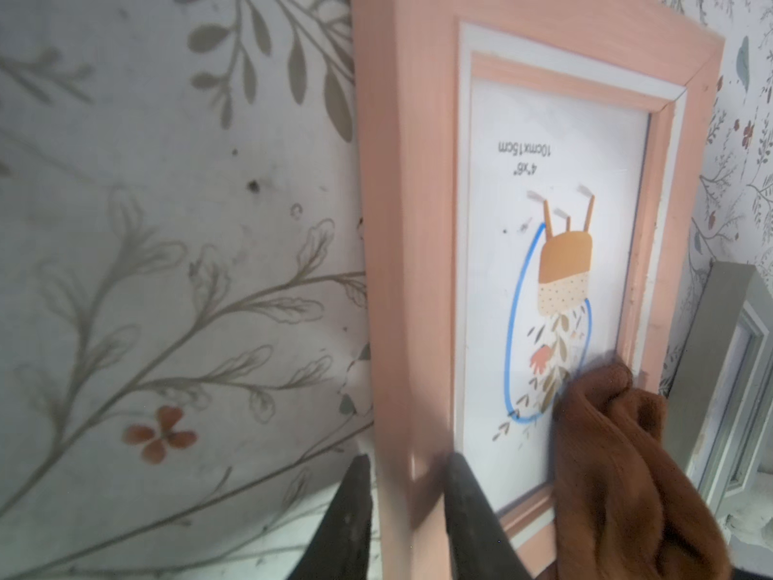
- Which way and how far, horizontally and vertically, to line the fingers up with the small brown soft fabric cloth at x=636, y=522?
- right 8.0 centimeters, down 3.7 centimeters
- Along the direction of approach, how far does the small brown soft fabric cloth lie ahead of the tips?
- 0.7 centimeters
